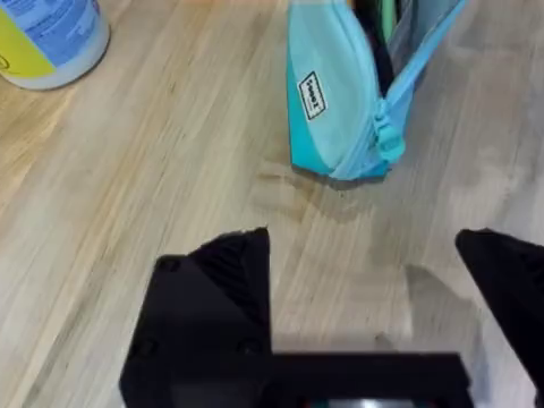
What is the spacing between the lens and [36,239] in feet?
1.053

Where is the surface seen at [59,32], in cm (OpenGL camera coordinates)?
(-16.6, 13.4, -32.4)

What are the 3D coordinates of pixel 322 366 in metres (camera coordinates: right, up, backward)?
(0.012, -0.037, -0.095)

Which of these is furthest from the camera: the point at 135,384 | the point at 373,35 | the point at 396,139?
the point at 373,35

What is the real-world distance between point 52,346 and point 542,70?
44.0 cm

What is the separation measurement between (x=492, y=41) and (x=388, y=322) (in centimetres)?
25.9

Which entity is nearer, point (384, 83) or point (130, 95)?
point (384, 83)

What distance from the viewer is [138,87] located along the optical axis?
36.4cm

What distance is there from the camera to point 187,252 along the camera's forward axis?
0.311m

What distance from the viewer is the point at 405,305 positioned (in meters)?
0.287

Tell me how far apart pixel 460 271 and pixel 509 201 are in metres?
0.068

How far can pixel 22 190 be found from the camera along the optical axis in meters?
0.337

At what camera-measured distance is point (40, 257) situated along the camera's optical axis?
316mm

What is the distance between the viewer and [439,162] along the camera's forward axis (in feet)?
1.058

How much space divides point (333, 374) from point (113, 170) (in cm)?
29.1

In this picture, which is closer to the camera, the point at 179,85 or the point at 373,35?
the point at 373,35

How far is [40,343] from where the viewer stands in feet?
0.964

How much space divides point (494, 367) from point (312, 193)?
0.171 meters

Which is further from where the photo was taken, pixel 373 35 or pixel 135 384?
pixel 373 35

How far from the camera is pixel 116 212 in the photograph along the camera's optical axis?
325 millimetres

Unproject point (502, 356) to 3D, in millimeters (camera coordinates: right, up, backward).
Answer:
(153, -101, -273)

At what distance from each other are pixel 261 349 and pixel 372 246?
0.211m

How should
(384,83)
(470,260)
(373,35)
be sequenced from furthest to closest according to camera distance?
(373,35) → (384,83) → (470,260)
